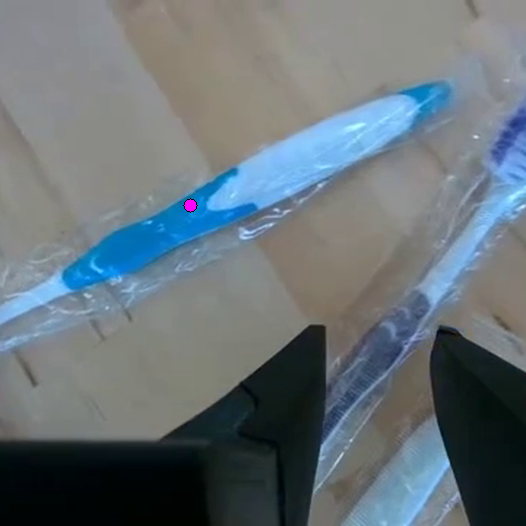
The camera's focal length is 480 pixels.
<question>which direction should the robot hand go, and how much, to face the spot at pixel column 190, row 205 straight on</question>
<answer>Left by 5 cm; up by 2 cm</answer>
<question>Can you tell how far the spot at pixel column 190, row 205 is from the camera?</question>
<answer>13 cm</answer>
